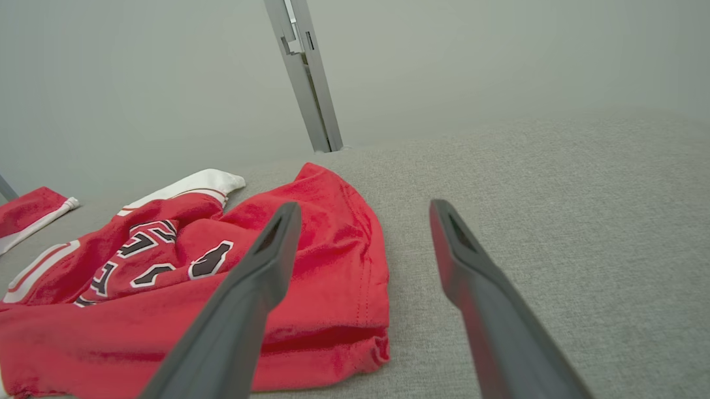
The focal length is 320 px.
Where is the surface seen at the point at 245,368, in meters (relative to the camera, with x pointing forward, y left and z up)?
(0.067, 0.022, -0.035)

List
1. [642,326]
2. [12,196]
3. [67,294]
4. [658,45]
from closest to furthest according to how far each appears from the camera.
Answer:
[642,326], [67,294], [658,45], [12,196]

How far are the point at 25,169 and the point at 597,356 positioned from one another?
1334 millimetres

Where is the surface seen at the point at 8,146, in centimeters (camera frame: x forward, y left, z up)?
(86.1, 98.5, 14.9)

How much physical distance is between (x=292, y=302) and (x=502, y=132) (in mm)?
342

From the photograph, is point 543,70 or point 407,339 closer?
point 407,339

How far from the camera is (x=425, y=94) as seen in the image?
69.3 cm

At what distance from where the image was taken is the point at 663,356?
168mm

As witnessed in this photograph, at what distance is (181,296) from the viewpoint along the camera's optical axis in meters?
0.23

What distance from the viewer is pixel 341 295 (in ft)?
0.66

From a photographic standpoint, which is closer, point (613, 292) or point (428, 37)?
point (613, 292)

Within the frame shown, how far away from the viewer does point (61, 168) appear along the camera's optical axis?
2.924 ft

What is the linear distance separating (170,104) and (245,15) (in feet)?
0.96

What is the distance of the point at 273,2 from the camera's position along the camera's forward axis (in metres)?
0.62

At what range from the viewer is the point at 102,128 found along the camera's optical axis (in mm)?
806

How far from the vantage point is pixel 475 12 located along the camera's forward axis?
595mm

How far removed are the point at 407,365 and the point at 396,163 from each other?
0.795 feet

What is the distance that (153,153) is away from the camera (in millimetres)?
837

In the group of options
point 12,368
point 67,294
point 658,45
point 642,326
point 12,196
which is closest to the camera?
point 642,326

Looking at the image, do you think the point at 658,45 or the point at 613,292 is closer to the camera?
the point at 613,292

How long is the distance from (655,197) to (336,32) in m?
0.58

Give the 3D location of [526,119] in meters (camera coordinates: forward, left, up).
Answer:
(0.441, -0.237, 0.111)

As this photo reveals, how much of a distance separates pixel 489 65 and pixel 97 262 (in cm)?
70.9
